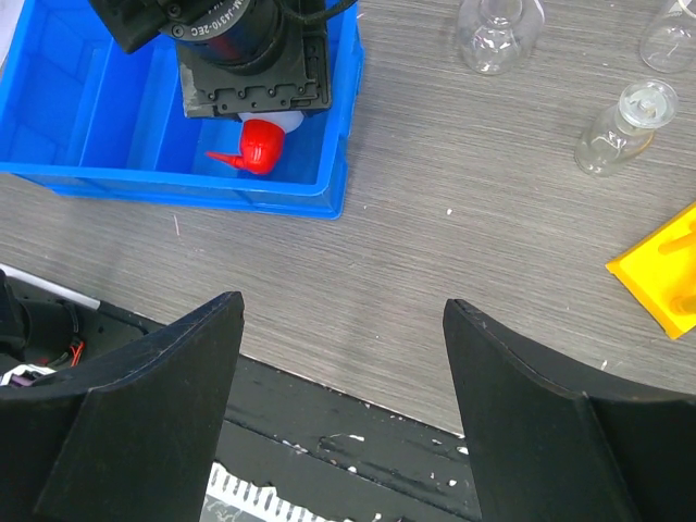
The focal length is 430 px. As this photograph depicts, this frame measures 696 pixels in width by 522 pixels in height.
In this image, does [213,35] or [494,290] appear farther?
[494,290]

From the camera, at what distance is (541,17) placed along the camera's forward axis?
37.6 centimetres

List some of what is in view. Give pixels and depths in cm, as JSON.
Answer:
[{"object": "blue bin", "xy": [273, 195], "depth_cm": 35.8}]

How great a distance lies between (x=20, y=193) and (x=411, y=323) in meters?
0.47

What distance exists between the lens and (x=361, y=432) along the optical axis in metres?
0.38

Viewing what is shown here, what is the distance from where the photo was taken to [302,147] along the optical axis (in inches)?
17.24

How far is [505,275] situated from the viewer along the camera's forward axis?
0.38m

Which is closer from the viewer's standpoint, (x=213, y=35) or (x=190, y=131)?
(x=213, y=35)

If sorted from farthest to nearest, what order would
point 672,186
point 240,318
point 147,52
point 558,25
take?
point 147,52, point 558,25, point 672,186, point 240,318

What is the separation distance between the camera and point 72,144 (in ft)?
1.54

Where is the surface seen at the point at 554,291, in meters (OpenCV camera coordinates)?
(0.179, 0.028, 0.372)

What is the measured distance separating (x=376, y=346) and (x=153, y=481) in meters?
0.31

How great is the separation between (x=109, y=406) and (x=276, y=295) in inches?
13.65

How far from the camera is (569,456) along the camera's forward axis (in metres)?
0.07

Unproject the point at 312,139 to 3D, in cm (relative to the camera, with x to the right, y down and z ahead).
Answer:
(-3.8, -12.4, 43.8)

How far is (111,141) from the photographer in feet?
1.46

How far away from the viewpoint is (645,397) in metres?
0.06

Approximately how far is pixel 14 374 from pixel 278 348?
0.29 m
